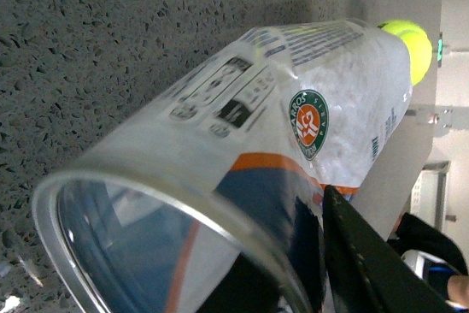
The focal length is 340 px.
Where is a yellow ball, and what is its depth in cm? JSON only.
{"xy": [410, 32], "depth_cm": 30.2}
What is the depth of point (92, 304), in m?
0.109
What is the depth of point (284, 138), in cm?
9.9
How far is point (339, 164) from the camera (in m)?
0.153
